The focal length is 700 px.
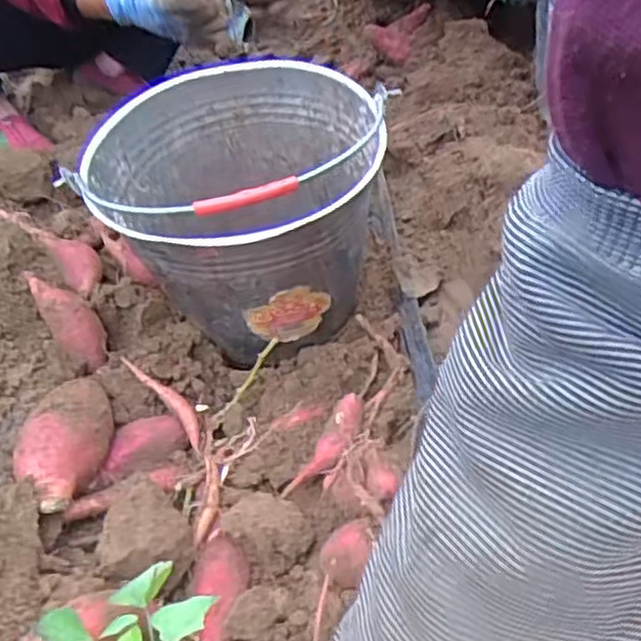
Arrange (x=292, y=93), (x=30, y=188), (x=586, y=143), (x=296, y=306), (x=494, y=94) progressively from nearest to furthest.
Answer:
(x=586, y=143) → (x=296, y=306) → (x=292, y=93) → (x=30, y=188) → (x=494, y=94)

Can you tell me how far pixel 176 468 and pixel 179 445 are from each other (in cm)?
2.8

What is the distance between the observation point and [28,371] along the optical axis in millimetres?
771

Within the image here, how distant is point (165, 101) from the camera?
0.855m

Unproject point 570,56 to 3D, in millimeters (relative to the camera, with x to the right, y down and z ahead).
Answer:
(61, -64, 167)

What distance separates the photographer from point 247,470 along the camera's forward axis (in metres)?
0.698

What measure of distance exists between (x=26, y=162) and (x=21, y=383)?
41.6 centimetres

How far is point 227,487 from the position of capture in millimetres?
684

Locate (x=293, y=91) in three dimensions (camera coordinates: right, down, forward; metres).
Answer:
(-0.034, -0.284, 0.862)

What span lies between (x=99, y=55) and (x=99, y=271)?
31.06 inches

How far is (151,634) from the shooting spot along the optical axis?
1.443 ft

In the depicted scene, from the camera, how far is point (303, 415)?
30.22 inches

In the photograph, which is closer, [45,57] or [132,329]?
[132,329]

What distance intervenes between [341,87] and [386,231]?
0.276m

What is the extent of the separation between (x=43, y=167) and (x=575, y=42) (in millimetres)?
994

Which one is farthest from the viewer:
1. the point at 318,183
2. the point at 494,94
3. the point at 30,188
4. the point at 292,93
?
the point at 494,94

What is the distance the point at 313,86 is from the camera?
84.4cm

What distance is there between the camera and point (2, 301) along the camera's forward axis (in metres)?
0.802

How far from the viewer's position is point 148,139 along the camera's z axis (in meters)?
0.862

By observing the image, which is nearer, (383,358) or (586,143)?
(586,143)

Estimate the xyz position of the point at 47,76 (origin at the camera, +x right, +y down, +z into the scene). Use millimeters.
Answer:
(-617, -550, 1571)

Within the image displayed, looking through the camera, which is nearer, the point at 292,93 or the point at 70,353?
the point at 70,353

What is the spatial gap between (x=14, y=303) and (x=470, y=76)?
974 mm
